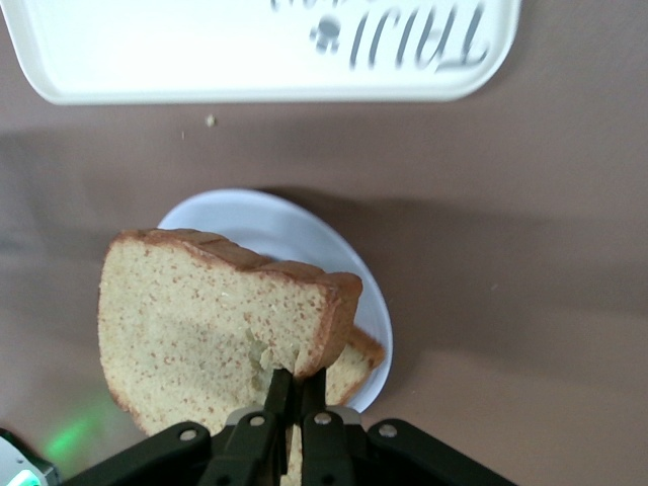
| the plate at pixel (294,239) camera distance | 0.27 m |
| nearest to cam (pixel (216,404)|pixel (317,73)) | pixel (216,404) |
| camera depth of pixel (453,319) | 0.28 m |
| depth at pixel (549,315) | 0.26 m |
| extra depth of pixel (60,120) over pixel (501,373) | 0.06 m |
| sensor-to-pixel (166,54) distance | 0.28 m |
